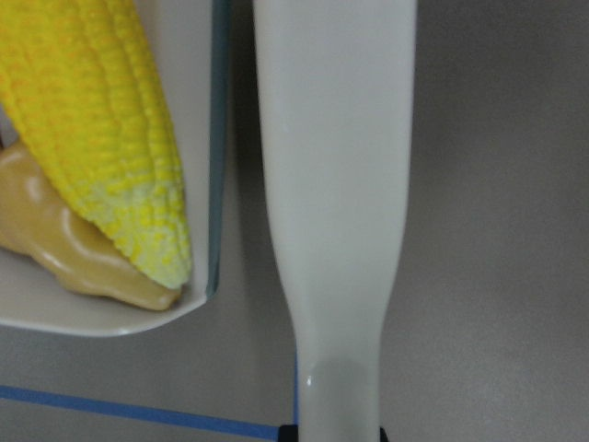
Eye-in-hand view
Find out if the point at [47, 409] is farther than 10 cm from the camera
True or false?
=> true
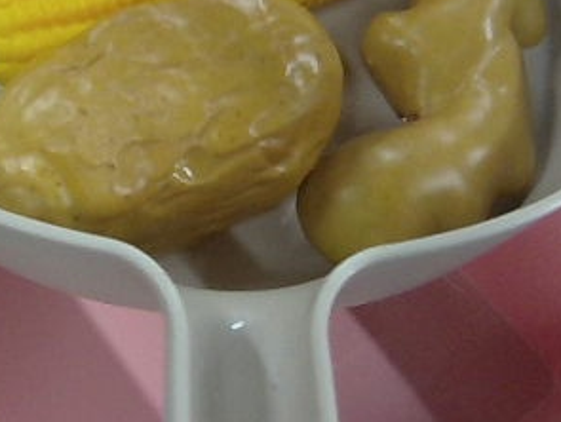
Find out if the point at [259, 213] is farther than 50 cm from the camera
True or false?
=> false
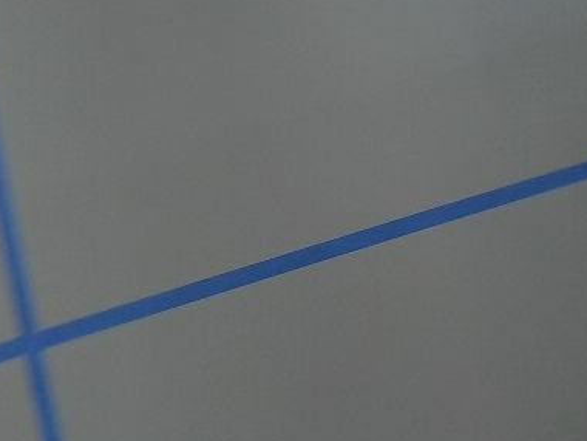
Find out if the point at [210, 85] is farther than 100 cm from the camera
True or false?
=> false
